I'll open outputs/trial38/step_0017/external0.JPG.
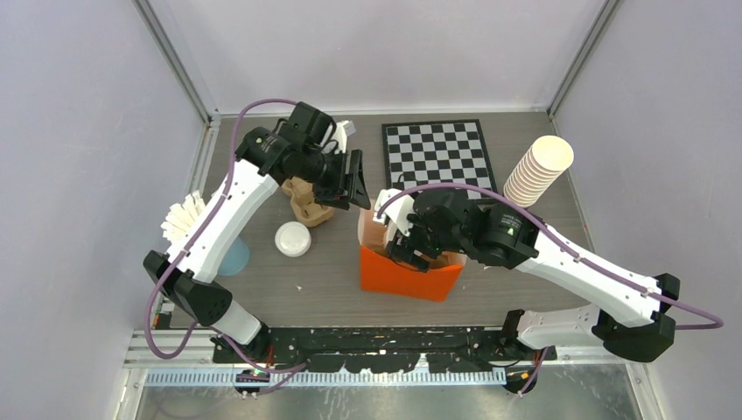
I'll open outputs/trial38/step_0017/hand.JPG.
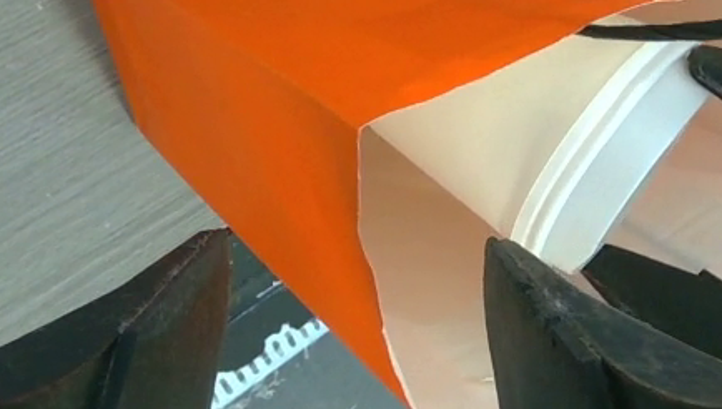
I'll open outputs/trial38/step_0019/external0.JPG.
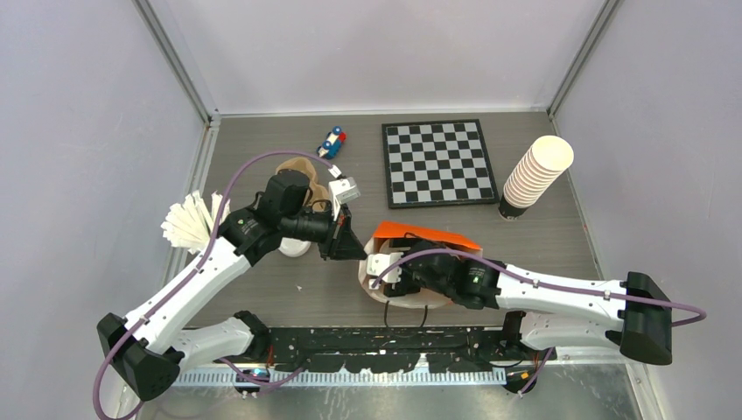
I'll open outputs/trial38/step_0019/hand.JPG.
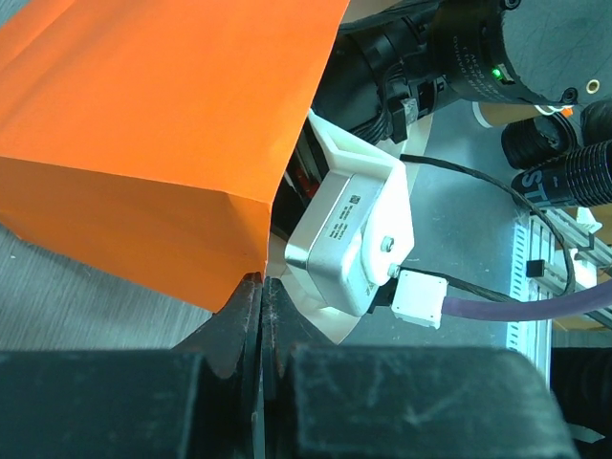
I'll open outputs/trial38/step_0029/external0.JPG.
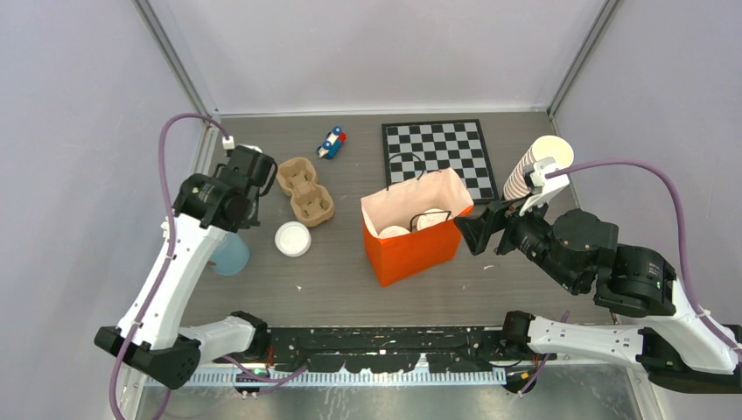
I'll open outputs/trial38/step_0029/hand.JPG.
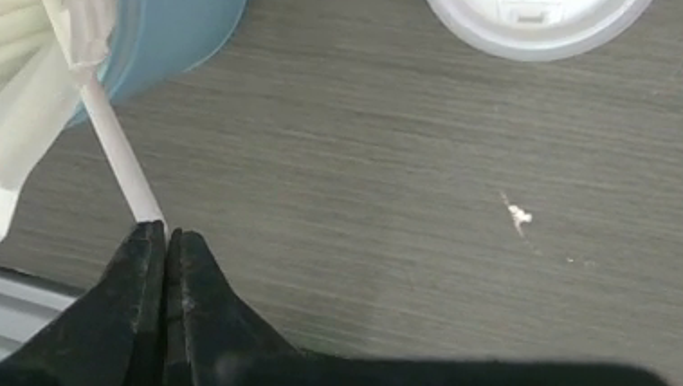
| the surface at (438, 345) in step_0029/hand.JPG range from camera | 16.8 inches. |
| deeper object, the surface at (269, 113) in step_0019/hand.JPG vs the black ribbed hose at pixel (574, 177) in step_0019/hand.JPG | The black ribbed hose at pixel (574, 177) in step_0019/hand.JPG. |
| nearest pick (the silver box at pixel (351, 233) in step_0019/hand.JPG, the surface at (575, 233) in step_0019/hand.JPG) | The silver box at pixel (351, 233) in step_0019/hand.JPG. |
